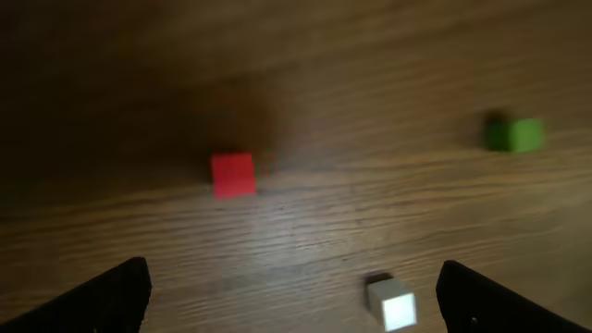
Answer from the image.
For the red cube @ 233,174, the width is 30 millimetres.
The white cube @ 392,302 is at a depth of 229 millimetres.
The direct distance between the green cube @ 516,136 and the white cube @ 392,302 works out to 175 millimetres.
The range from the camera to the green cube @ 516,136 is 253 millimetres.
